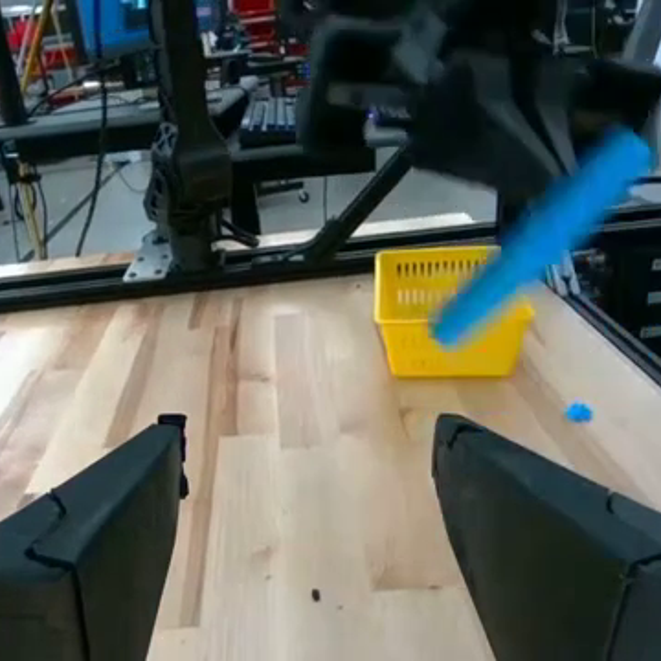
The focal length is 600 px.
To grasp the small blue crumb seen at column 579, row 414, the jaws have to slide right.
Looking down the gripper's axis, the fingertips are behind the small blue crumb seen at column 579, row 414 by 10 in.
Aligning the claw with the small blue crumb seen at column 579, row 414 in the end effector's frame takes 8 in right and 5 in down.
